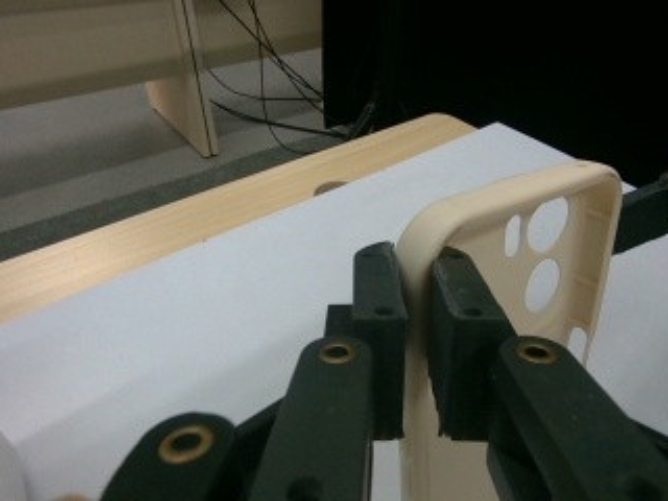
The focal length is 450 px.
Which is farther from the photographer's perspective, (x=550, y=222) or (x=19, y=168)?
(x=19, y=168)

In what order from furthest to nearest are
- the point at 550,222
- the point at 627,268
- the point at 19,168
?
1. the point at 19,168
2. the point at 550,222
3. the point at 627,268

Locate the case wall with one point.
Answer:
[512,259]

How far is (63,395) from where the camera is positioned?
0.939ft

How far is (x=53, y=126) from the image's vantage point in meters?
2.004

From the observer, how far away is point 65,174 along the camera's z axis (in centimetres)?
172.5

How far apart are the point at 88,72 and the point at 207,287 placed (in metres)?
1.380

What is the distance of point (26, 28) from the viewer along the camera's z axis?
4.230 feet

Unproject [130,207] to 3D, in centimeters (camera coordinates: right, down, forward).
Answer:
(-67.7, -14.4, 157.4)

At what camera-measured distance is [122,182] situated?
1686 millimetres

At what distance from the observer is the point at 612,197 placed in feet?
0.455

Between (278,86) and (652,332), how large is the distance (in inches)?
86.37

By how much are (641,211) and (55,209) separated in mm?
1741

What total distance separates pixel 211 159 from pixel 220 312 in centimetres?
156.6

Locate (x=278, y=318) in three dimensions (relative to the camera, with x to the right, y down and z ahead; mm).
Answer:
(-39, 49, 332)

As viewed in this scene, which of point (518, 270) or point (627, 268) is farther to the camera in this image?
point (627, 268)

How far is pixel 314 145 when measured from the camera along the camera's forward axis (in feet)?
6.110

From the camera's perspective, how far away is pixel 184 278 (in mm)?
362
